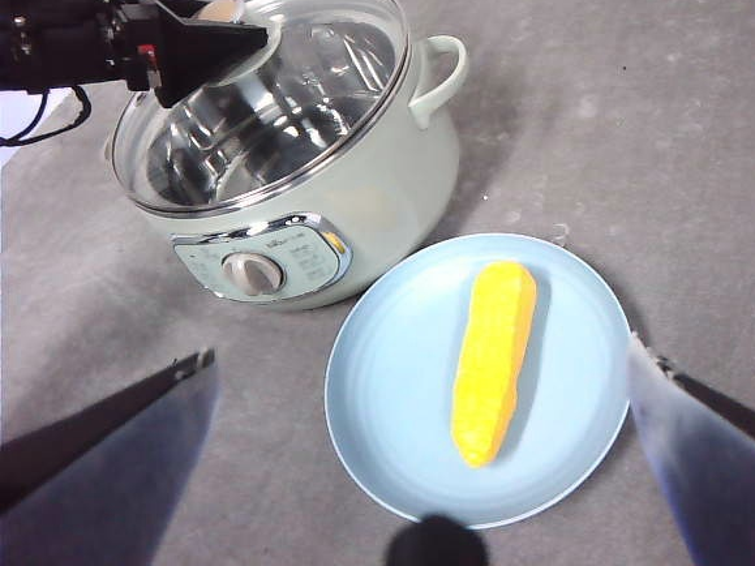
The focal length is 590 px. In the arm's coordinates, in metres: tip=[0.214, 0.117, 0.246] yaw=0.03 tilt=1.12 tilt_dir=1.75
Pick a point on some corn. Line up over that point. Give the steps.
Corn: pixel (496, 357)
Going straight down, the gripper lands: below the image
Offset right in the image ≈ -0.013 m
Offset up in the image ≈ 0.118 m
Image right, in the arm's axes = (cos(yaw), sin(yaw)) = (cos(0.03), sin(0.03)) = (1.000, 0.030)
Image up, in the arm's axes = (-sin(yaw), cos(yaw)) = (-0.030, 1.000)
Move = offset right × image right + offset up × image up = -0.013 × (1.000, 0.030) + 0.118 × (-0.030, 1.000) = (-0.017, 0.118) m
Goal = tip + move = (0.214, 0.117) + (-0.017, 0.118) = (0.197, 0.235) m
Length of the move = √((-0.017)² + 0.118²) = 0.119 m
Lined up already (within 0.02 m)? 0.119 ≥ 0.02, so no
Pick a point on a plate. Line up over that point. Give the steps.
Plate: pixel (393, 424)
Going straight down, the gripper lands: below the image
Offset right in the image ≈ -0.090 m
Offset up in the image ≈ 0.102 m
Image right, in the arm's axes = (cos(yaw), sin(yaw)) = (cos(0.03), sin(0.03)) = (1.000, 0.030)
Image up, in the arm's axes = (-sin(yaw), cos(yaw)) = (-0.030, 1.000)
Move = offset right × image right + offset up × image up = -0.090 × (1.000, 0.030) + 0.102 × (-0.030, 1.000) = (-0.093, 0.099) m
Goal = tip + move = (0.214, 0.117) + (-0.093, 0.099) = (0.121, 0.216) m
Length of the move = √((-0.093)² + 0.099²) = 0.136 m
Lined up already (within 0.02 m)? 0.136 ≥ 0.02, so no
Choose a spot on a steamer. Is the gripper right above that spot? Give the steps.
Steamer: pixel (380, 189)
Going straight down, the gripper lands: below the image
Offset right in the image ≈ -0.073 m
Offset up in the image ≈ 0.225 m
Image right, in the arm's axes = (cos(yaw), sin(yaw)) = (cos(0.03), sin(0.03)) = (1.000, 0.030)
Image up, in the arm's axes = (-sin(yaw), cos(yaw)) = (-0.030, 1.000)
Move = offset right × image right + offset up × image up = -0.073 × (1.000, 0.030) + 0.225 × (-0.030, 1.000) = (-0.080, 0.223) m
Goal = tip + move = (0.214, 0.117) + (-0.080, 0.223) = (0.134, 0.340) m
Length of the move = √((-0.080)² + 0.223²) = 0.237 m
Lined up (within 0.02 m)? 0.237 ≥ 0.02, so no
